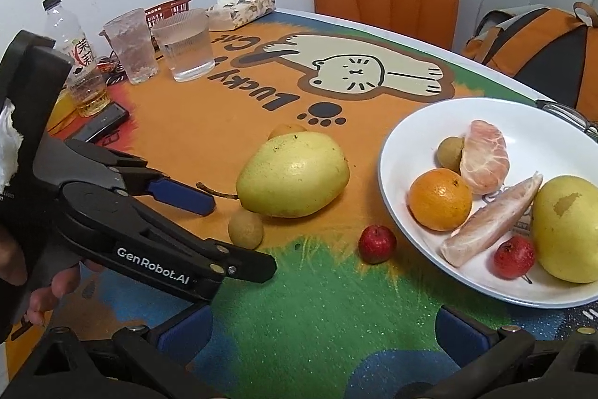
### Say the depth of the big yellow pear. (in m) Answer in a sentence.
I'd estimate 0.225 m.

### Is the tissue box farther from the camera than the brown longan, or is it the other way around? Answer in a sentence.
The tissue box is farther.

### distance from camera to the bottle, in m? Tell me briefly.
Estimated at 0.373 m.

### width check, the big yellow pear vs 0.03 m: is it wider
yes

### Tell me the width of the small red fruit in the real world. (in m) Tell me briefly.
0.025 m

### Say which is nearer to the lens: the backpack or the white plate. Answer in a sentence.
It looks like the white plate is nearer.

### Give the 3D distance separating the backpack at column 555, row 48 and the white plate at column 394, row 142. (in m) Tell me briefly.
roughly 0.512 m

